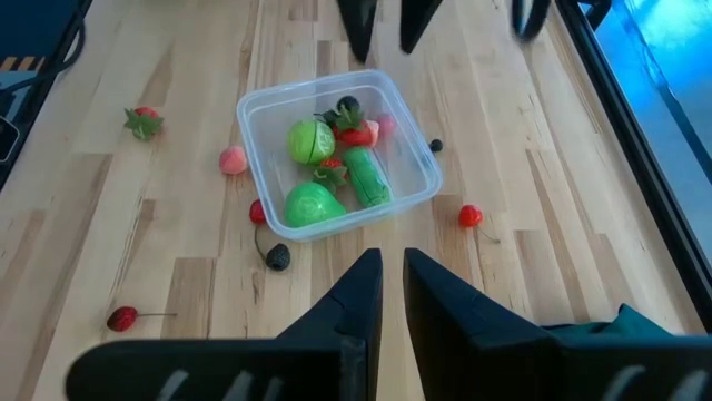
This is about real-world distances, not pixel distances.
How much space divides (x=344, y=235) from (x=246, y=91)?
225mm

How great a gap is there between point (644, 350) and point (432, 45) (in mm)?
557

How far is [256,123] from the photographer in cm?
39.6

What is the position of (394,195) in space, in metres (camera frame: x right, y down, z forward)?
(0.039, -0.007, 0.408)

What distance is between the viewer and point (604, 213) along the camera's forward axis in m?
0.43

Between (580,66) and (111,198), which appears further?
(580,66)

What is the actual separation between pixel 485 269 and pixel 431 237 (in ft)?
0.21

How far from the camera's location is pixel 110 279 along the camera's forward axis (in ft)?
1.11

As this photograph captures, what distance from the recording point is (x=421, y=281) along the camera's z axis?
0.08 metres

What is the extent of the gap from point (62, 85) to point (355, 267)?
519 millimetres

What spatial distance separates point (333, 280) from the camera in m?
0.36

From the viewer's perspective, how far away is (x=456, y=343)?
6.2 cm

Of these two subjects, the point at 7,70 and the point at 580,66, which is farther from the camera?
the point at 580,66

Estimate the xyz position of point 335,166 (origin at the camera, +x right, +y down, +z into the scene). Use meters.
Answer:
(-0.026, -0.039, 0.397)

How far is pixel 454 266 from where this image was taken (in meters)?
0.38

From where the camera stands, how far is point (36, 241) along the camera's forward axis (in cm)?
34.7

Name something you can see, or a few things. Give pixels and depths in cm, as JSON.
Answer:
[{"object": "pink berry", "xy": [231, 159], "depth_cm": 39.2}]

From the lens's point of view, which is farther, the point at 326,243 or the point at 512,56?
the point at 512,56
